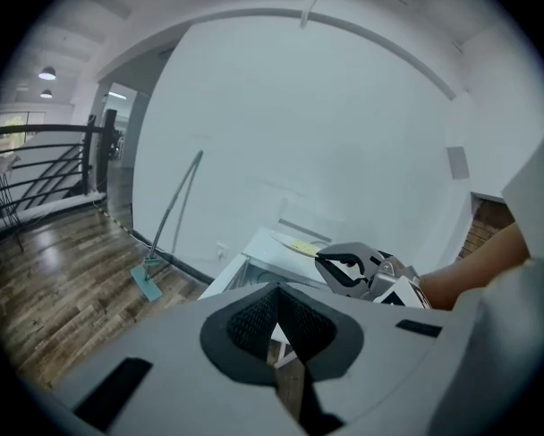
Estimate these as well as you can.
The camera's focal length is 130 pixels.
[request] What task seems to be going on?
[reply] Handling something at a white cabinet or drawer.
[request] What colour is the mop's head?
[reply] The mop's head is teal.
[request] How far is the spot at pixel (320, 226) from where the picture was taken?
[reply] 68.2 cm
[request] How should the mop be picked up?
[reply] Grip it by its long pole.
